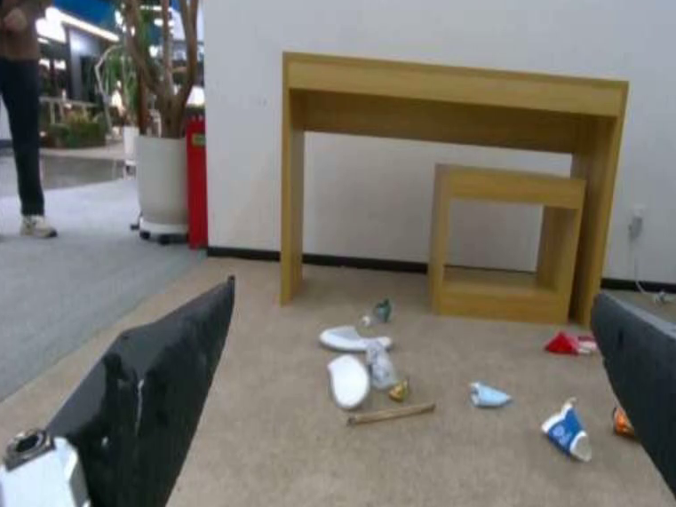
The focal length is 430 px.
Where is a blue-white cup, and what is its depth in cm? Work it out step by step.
Position in the image: (567, 431)
Edges: (549, 439), (584, 427)
Apparent span = √((584 - 549)² + (439 - 427)²) = 37 px
Actual span ≈ 8.5 cm
Distance = focal length · actual span / apparent span = 430 · 8.5 / 37 = 98.8 cm
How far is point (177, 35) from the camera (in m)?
2.533
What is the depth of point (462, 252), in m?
2.366
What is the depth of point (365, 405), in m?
1.176
